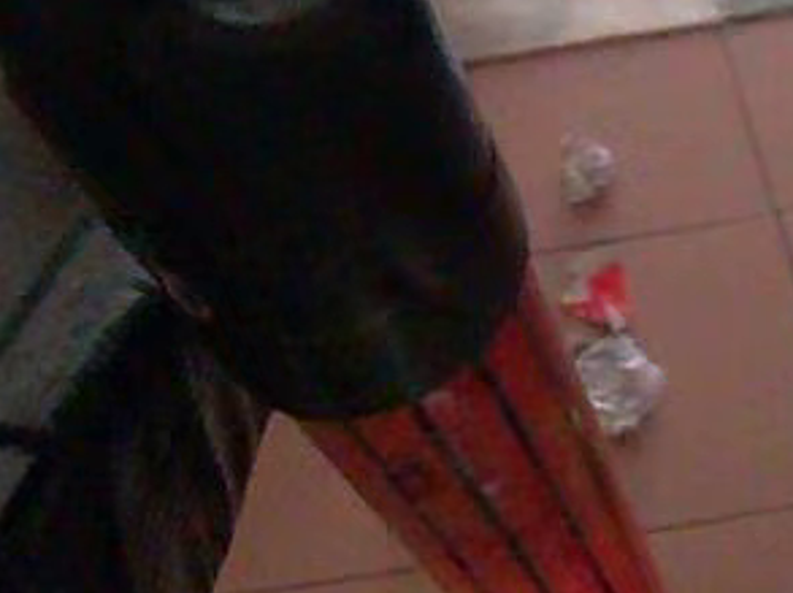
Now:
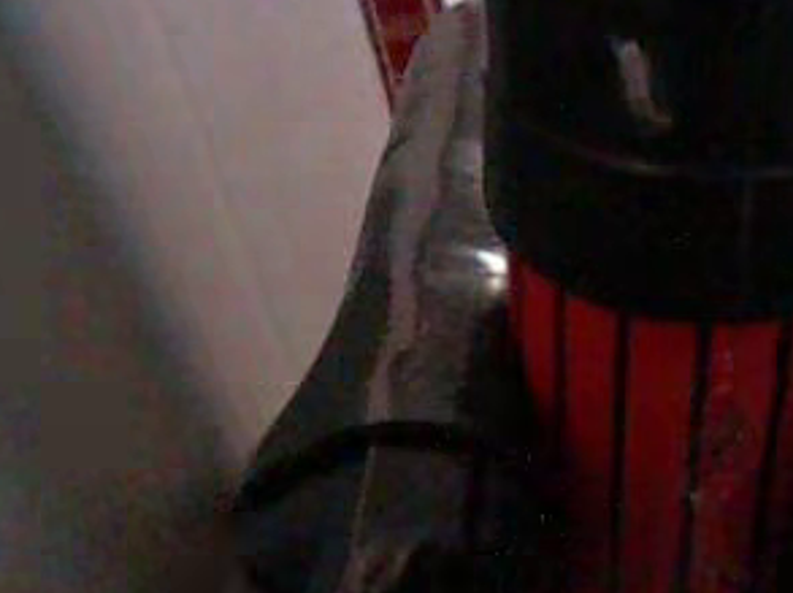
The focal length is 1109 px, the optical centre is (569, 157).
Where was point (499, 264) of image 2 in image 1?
moved
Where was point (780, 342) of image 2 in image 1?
on the gripper
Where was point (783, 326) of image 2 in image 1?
on the gripper
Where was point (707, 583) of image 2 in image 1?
on the gripper
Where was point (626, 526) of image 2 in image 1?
on the gripper
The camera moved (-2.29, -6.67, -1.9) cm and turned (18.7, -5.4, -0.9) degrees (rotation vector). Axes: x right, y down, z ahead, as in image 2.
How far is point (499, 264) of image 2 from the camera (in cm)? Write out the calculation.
Same point in image 1: it moved, so can't triangulate
Depth ~ 7.1 cm
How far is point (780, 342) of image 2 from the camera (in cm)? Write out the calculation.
Same point in image 1: it moves with the camera, so can't triangulate
Depth ~ 6.0 cm
